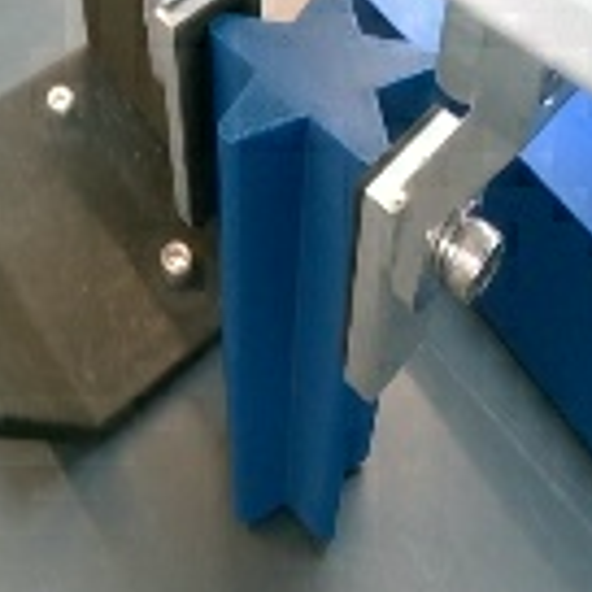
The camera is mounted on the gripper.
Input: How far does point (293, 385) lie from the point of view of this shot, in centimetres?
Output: 15.9
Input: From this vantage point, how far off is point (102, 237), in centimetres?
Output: 23.1
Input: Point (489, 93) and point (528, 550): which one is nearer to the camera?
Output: point (489, 93)
